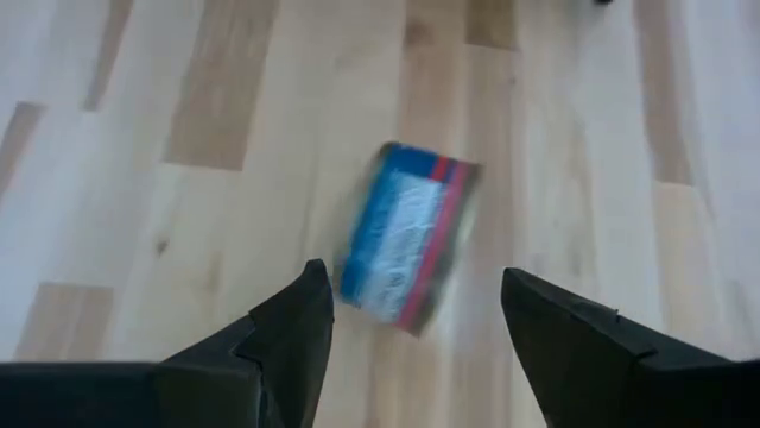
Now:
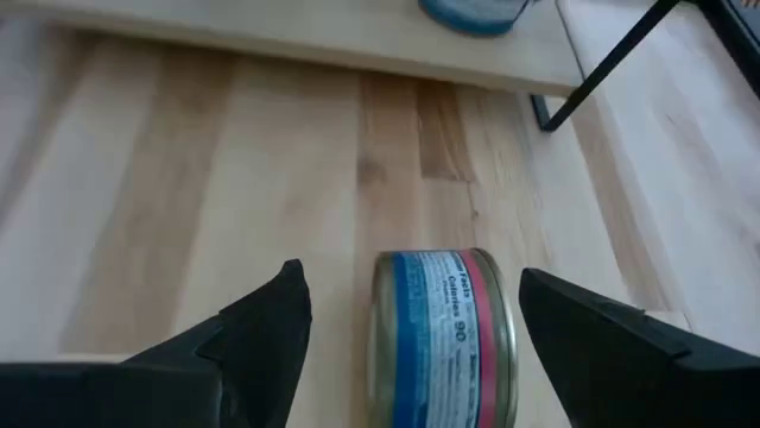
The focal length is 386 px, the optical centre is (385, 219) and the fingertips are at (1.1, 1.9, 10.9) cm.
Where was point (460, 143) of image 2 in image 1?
[509, 9]
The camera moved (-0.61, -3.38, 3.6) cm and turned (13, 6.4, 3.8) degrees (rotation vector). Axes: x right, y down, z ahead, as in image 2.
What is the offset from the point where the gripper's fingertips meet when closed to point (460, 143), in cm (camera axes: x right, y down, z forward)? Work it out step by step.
In image 1: (509, 9)
Lens distortion: small
Corrected for the turn = (509, 9) rotated by (-13, -6.4, -3.8) degrees = (444, 110)
Shift in y = 110 - 143 = -33 px
Pixels from centre = 110 - 219 = -109 px
Depth = (focal length * move down - pixels from centre * move ahead) / shift = (386 * (-3.38) - (-109) * 3.6) / (-33) = (-1304.68 - (-392.4)) / (-33) = -912.28 / (-33) = 27.6 cm
Right of the camera = (x - centre x) * depth / focal length = (460 - 385) * 27.6 / 386 = 5.4 cm
Down from the camera = (y - centre y) * depth / focal length = (143 - 219) * 27.6 / 386 = -5.4 cm
From the fingertips = (right, down, depth) - fingertips = (5.4, -5.4, 27.6) - (1.1, 1.9, 10.9) = (4.3, -7.3, 16.7) cm
Would closing now pinch that exact spot? no
